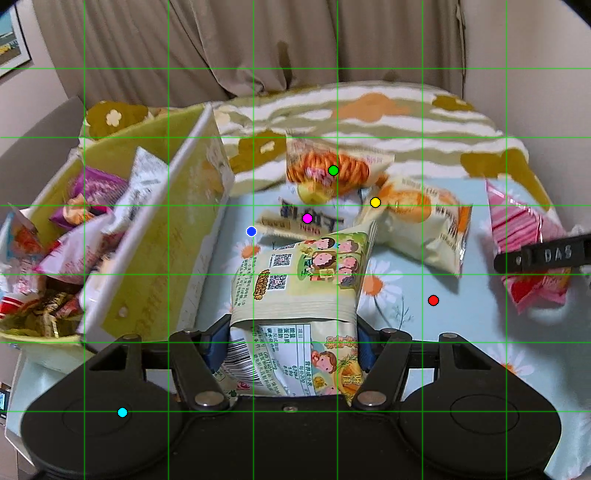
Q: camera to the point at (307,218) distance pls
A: 24.7 cm
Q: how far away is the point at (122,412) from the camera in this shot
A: 4.7 cm
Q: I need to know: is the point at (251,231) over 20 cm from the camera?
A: Yes
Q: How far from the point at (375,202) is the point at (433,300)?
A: 10.2 cm
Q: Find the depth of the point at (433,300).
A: 21.5 cm
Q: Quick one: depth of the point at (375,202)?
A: 23.5 cm
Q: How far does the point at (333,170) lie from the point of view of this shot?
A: 23.2 cm
